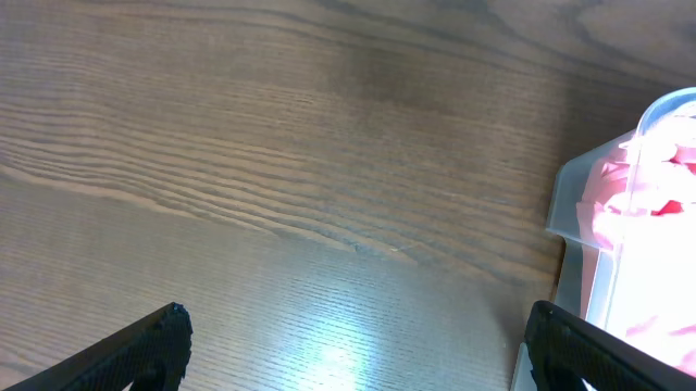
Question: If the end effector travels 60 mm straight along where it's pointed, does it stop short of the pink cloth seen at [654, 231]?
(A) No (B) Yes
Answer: B

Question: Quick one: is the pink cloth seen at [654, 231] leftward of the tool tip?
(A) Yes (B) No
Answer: B

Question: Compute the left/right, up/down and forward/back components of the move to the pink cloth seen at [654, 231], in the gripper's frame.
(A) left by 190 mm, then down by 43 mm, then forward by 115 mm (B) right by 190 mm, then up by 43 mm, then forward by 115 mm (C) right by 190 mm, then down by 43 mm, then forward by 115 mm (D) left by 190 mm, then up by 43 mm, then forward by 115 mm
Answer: C

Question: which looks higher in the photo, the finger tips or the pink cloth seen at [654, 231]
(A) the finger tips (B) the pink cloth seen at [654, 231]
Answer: B

